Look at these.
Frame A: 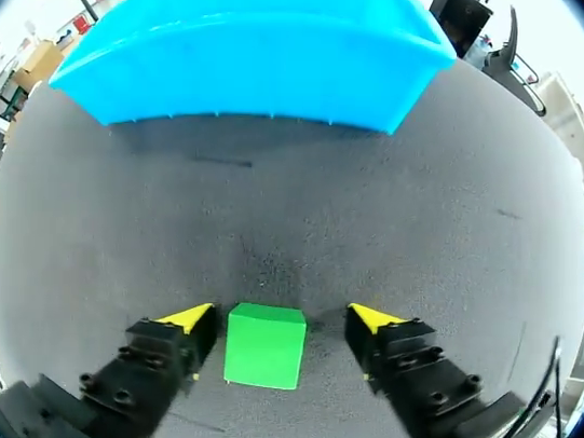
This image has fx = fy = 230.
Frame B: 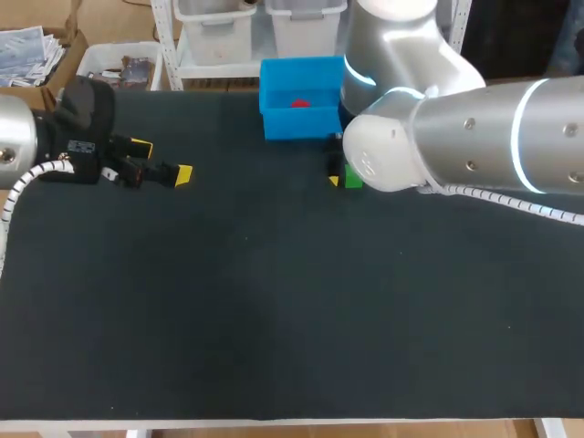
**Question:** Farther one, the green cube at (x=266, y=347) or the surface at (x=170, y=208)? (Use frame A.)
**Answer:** surface at (x=170, y=208)

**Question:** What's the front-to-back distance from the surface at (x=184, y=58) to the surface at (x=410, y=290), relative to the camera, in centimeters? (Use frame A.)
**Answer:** 2.4

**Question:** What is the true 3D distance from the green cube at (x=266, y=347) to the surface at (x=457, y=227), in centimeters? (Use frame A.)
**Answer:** 12.0

